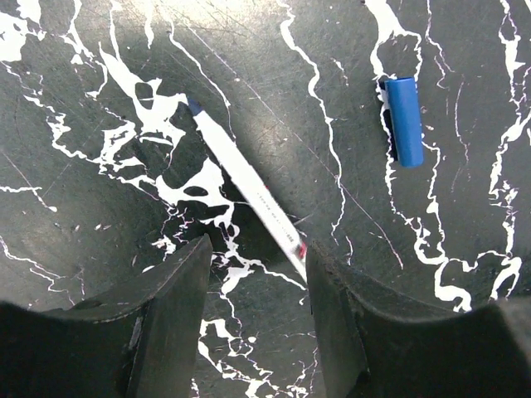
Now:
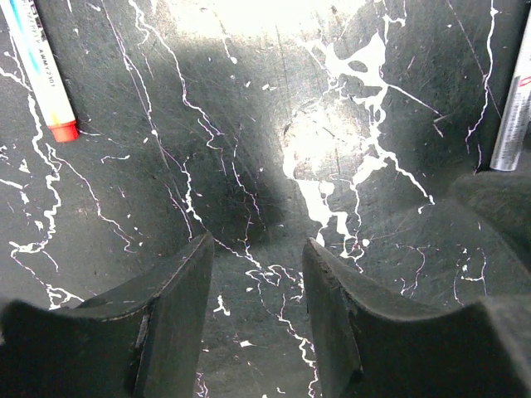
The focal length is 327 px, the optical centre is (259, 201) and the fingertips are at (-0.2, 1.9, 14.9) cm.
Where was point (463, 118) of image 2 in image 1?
[323, 216]
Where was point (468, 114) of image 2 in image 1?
[327, 212]
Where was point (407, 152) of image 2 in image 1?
[273, 256]
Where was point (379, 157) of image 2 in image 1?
[244, 266]
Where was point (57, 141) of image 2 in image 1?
out of view
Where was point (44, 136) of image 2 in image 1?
out of view
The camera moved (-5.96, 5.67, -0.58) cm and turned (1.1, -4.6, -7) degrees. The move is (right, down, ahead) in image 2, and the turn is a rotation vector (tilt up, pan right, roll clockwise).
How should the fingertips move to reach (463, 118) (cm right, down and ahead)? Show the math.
Same point in image 1: (323, 216)
Lens distortion: small
Without the rotation = (323, 216) rotated by (-1.1, 4.6, 7) degrees = (348, 232)
Parallax in x = 348 − 463 = -115 px
Pixels from centre = 348 − 259 = 89 px
Depth = (focal length × move right − pixels from centre × move ahead) ÷ parallax = (327 × (-5.96) − 89 × (-0.58)) ÷ (-115) = (-1948.92 − (-51.62)) ÷ (-115) = -1897.3 ÷ (-115) = 16.5 cm
Right of the camera ≈ 10.4 cm
Down from the camera ≈ -4.3 cm
From the fingertips = (right, down, depth) − fingertips = (10.4, -4.3, 16.5) − (-0.2, 1.9, 14.9) = (10.6, -6.2, 1.6) cm
Between the fingers? no
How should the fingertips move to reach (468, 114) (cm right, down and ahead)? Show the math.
Same point in image 1: (327, 212)
Lens distortion: small
Without the rotation = (327, 212) rotated by (-1.1, 4.6, 7) degrees = (353, 229)
Parallax in x = 353 − 468 = -115 px
Pixels from centre = 353 − 259 = 94 px
Depth = (focal length × move right − pixels from centre × move ahead) ÷ parallax = (327 × (-5.96) − 94 × (-0.58)) ÷ (-115) = (-1948.92 − (-54.52)) ÷ (-115) = -1894.4 ÷ (-115) = 16.5 cm
Right of the camera ≈ 10.7 cm
Down from the camera ≈ -4.5 cm
From the fingertips = (right, down, depth) − fingertips = (10.7, -4.5, 16.5) − (-0.2, 1.9, 14.9) = (10.9, -6.4, 1.6) cm
Between the fingers? no
